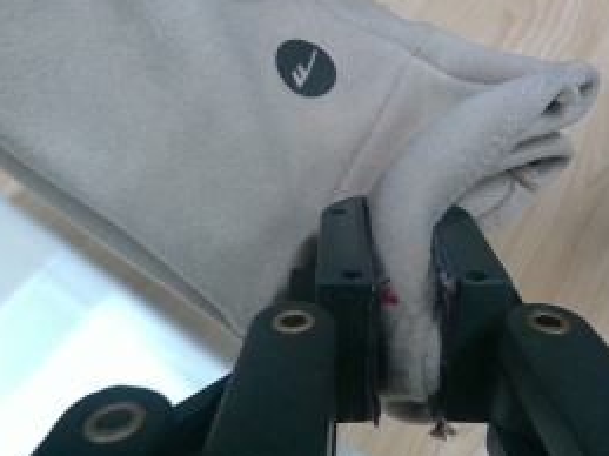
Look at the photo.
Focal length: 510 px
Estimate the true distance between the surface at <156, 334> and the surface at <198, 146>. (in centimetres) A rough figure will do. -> That's roughly 20 cm.
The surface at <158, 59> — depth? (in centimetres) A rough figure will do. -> It's about 14 cm away.
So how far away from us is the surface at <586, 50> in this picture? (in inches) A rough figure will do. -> Close to 16 in.
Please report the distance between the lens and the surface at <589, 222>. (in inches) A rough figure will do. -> Maybe 12 in.
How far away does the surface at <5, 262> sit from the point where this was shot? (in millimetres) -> 351 mm from the camera.
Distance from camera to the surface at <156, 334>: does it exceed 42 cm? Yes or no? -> no
